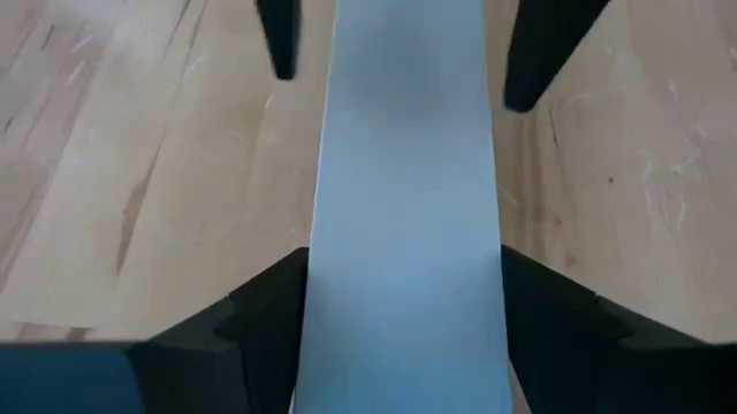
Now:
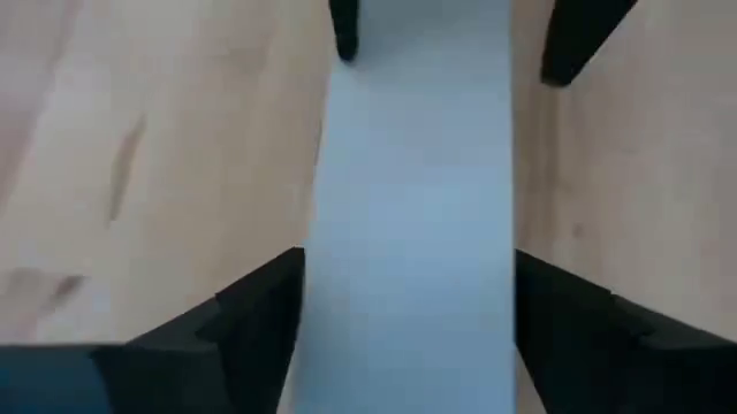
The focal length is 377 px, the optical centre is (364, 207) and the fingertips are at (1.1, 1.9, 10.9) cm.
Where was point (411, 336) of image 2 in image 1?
[404, 335]
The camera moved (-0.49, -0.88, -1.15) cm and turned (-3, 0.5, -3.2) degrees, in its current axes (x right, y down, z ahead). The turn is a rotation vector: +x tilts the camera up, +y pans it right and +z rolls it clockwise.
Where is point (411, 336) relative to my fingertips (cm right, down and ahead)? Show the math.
In image 1: (404, 335)
Lens distortion: small
Corrected for the turn = (404, 335) rotated by (3, -0.5, 3.2) degrees = (394, 315)
Parallax in y = 315 - 336 = -21 px
Pixels from centre = 315 - 207 = 108 px
Depth = (focal length * move down - pixels from centre * move ahead) / parallax = (377 * (-0.88) - 108 * (-1.15)) / (-21) = (-331.76 - (-124.2)) / (-21) = -207.56 / (-21) = 9.9 cm
Right of the camera = (x - centre x) * depth / focal length = (411 - 364) * 9.9 / 377 = 1.2 cm
Down from the camera = (y - centre y) * depth / focal length = (336 - 207) * 9.9 / 377 = 3.4 cm
From the fingertips = (right, down, depth) - fingertips = (1.2, 3.4, 9.9) - (1.1, 1.9, 10.9) = (0.1, 1.5, -1.0) cm
If I closed now, would that point be between the fingertips? maybe
